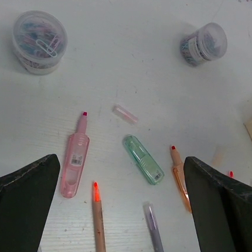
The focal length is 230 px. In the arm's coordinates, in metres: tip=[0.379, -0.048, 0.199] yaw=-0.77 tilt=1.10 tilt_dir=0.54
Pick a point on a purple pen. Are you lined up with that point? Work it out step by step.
Purple pen: pixel (156, 238)
Going straight down, the gripper lands at: (68, 165)
Gap right in the image ≈ 0.140 m
Gap up in the image ≈ -0.108 m
Image right, in the arm's axes = (cos(yaw), sin(yaw)) = (cos(-0.77), sin(-0.77)) = (0.718, -0.696)
Image up, in the arm's axes = (-sin(yaw), cos(yaw)) = (0.696, 0.718)
Move = gap right · image right + gap up · image up = 0.140 · (0.718, -0.696) + (-0.108) · (0.696, 0.718) = (0.025, -0.175) m
New position = tip + move = (0.379, -0.048) + (0.025, -0.175) = (0.404, -0.223) m
Distance to move = √(0.025² + (-0.175)²) = 0.177 m
Lined up (within 0.02 m)? 0.177 ≥ 0.02, so no
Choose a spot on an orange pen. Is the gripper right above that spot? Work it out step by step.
Orange pen: pixel (98, 221)
Going straight down, the gripper lands at: (68, 165)
Gap right in the image ≈ 0.046 m
Gap up in the image ≈ -0.075 m
Image right, in the arm's axes = (cos(yaw), sin(yaw)) = (cos(-0.77), sin(-0.77)) = (0.718, -0.696)
Image up, in the arm's axes = (-sin(yaw), cos(yaw)) = (0.696, 0.718)
Move = gap right · image right + gap up · image up = 0.046 · (0.718, -0.696) + (-0.075) · (0.696, 0.718) = (-0.019, -0.086) m
New position = tip + move = (0.379, -0.048) + (-0.019, -0.086) = (0.360, -0.134) m
Distance to move = √((-0.019)² + (-0.086)²) = 0.088 m
Lined up (within 0.02 m)? 0.088 ≥ 0.02, so no
